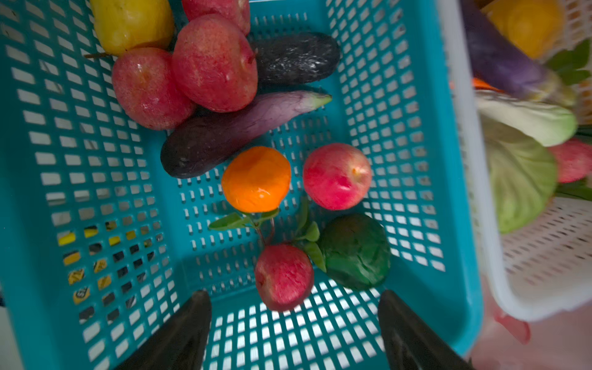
1. Looking at this image, which object is farther from the gripper's fingertips: the blue basket @ (x=416, y=96) or the loose orange @ (x=256, y=179)?
the blue basket
2. From the camera's view, compared with the blue basket @ (x=416, y=96), is the red fruit @ (x=284, y=277) right or left?
left
3. In the picture, does the path from the loose orange @ (x=256, y=179) to the red fruit @ (x=284, y=277) go down or up?
down
